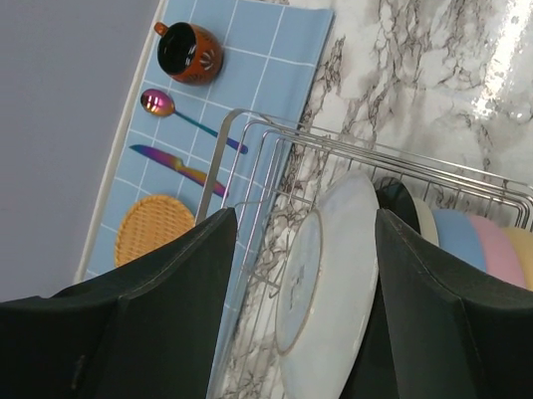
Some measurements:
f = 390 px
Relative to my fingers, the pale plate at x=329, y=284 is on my right.
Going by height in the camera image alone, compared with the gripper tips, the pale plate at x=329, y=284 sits lower.
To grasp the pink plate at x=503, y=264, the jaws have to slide right.
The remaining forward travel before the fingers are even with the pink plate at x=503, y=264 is 0.030m.
